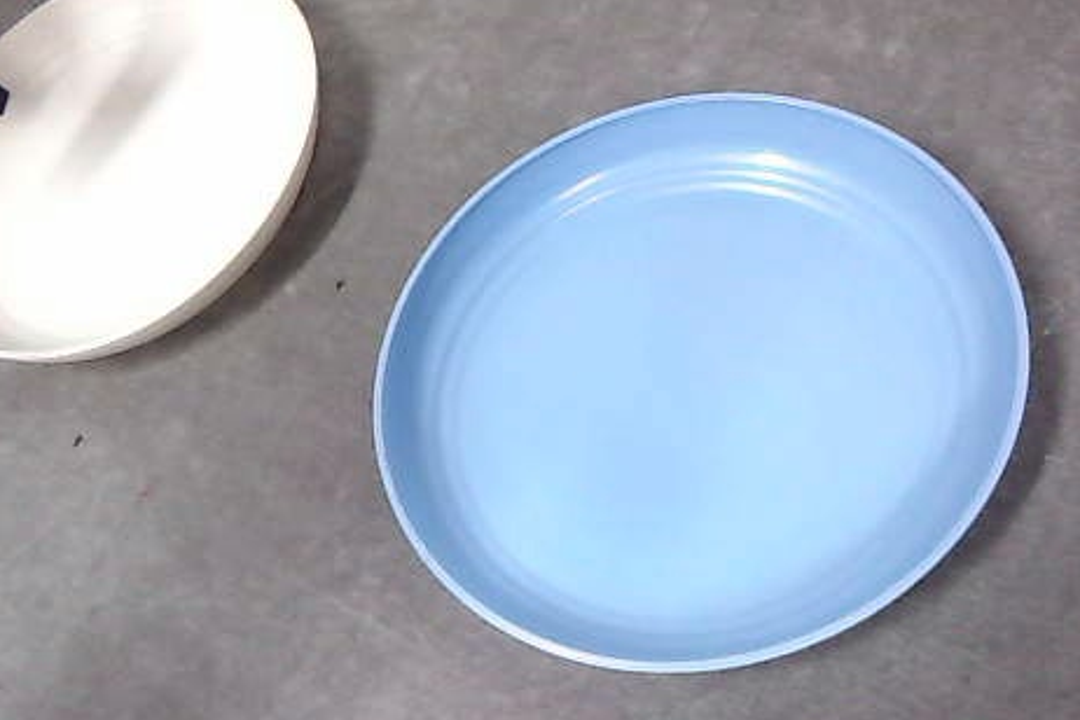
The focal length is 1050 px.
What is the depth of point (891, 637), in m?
0.305
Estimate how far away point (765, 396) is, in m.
0.336
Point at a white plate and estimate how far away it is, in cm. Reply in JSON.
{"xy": [78, 223], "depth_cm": 45.6}
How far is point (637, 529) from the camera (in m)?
0.333
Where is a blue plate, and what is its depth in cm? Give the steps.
Pixel: (702, 375)
Edge pixels: (377, 382), (1027, 382)
Apparent size = 1027 − 377 = 650 px
Real size ≈ 19.8 cm
Depth = focal length × real size / apparent size = 1050 × 19.8 / 650 = 32.0 cm
